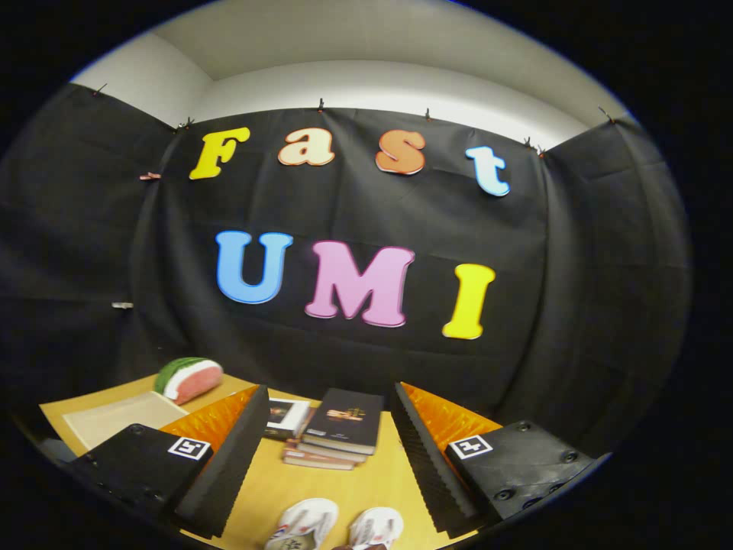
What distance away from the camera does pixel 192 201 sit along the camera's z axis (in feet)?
3.123

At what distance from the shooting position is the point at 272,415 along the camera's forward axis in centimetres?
50.9

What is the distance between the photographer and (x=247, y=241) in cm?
92.9

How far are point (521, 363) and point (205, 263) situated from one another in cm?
146.7

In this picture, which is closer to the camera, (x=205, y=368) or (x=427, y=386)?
(x=205, y=368)

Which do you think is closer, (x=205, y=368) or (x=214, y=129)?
(x=205, y=368)

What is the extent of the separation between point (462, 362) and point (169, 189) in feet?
5.537

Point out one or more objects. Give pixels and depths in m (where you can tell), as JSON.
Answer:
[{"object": "toy watermelon slice", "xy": [189, 379], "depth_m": 0.550}, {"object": "light wooden tabletop", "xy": [329, 489]}]

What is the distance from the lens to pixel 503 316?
88.6 centimetres

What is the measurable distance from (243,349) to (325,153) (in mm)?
995

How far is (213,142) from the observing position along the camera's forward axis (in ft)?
3.157

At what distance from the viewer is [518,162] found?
914 mm

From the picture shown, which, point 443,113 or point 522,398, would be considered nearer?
point 522,398

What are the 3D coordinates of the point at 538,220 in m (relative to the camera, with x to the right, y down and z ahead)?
(0.770, -0.281, 0.894)

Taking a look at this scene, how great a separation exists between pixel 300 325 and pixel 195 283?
52.2 cm

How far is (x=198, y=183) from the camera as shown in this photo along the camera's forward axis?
0.958 m

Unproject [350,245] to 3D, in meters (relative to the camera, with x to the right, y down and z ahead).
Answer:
(-0.059, -0.124, 0.912)

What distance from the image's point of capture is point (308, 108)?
0.963 metres
